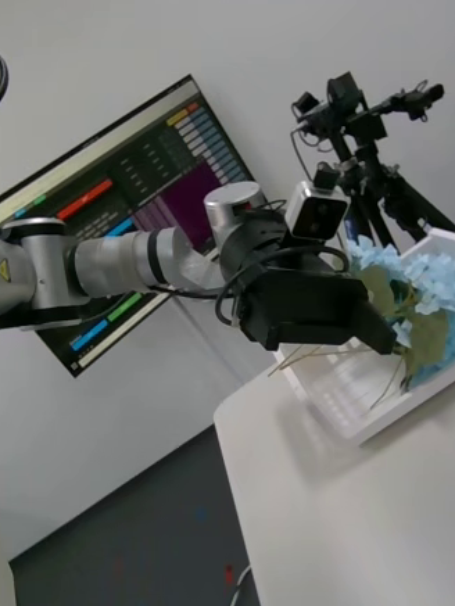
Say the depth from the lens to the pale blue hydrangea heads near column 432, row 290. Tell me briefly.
2.4 feet.

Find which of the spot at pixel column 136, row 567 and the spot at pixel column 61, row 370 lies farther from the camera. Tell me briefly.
The spot at pixel column 61, row 370, by depth.

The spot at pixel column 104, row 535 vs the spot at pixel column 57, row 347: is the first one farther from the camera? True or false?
True.

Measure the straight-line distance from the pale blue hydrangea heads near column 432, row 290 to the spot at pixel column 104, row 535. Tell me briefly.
It comes to 7.6 feet.

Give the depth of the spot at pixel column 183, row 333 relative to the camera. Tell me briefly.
It's 8.5 feet away.

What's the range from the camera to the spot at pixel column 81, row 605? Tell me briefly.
It's about 7.2 feet away.

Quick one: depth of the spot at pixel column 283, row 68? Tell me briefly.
Maybe 8.0 feet.

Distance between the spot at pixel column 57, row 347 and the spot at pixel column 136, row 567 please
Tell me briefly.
Close to 3.3 feet.

